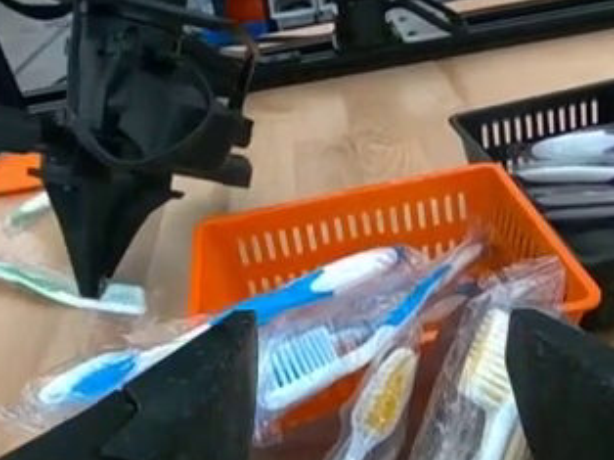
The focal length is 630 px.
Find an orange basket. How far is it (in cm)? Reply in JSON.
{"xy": [270, 243], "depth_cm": 31.5}
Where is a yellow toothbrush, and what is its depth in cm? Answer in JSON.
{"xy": [483, 386], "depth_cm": 17.2}
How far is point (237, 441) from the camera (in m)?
0.089
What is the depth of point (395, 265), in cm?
29.8
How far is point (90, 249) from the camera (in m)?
0.356
